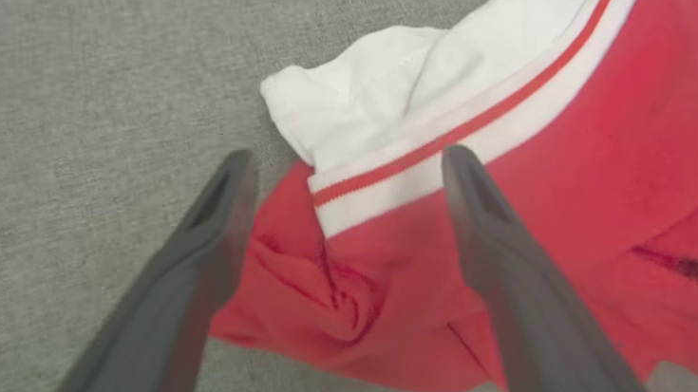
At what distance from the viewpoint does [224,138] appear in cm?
16.0

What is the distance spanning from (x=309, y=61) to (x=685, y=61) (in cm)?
12.9

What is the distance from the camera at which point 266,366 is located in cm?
15.1

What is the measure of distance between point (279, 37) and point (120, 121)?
63 mm

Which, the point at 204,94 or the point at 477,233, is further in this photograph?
the point at 204,94

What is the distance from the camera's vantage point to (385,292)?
131mm

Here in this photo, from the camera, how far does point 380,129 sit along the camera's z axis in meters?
0.146

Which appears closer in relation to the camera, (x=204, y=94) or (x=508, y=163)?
(x=508, y=163)

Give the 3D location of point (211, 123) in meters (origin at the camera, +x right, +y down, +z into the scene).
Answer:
(-0.047, -0.025, 0.160)

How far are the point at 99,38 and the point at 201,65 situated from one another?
36 millimetres

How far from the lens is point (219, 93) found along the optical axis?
16.3cm

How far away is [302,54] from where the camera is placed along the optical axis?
17.2 centimetres

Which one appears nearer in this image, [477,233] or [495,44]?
[477,233]

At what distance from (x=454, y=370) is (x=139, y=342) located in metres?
0.104

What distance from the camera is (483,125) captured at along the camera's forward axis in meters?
0.137

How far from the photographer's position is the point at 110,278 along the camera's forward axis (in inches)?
5.71

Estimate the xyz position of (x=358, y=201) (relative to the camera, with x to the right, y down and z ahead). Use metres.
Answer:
(0.003, 0.001, 0.135)

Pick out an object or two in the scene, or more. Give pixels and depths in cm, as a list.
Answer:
- garment (669, 181): 13.1 cm
